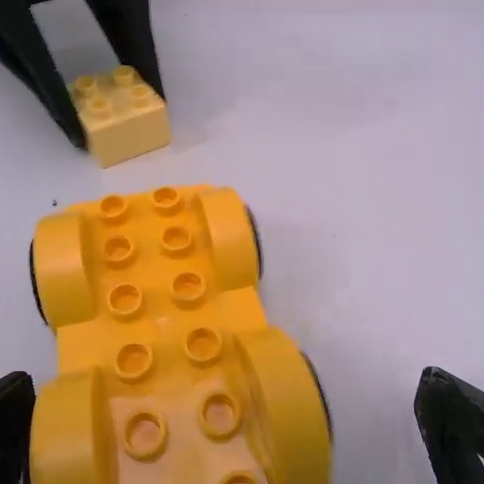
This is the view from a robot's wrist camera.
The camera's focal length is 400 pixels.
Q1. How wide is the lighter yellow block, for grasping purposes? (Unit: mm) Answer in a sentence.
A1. A gripper closing on the lighter yellow block needs an opening of about 32 mm.

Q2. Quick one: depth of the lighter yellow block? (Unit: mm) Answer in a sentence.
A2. The camera sees the lighter yellow block at a depth of 148 mm.

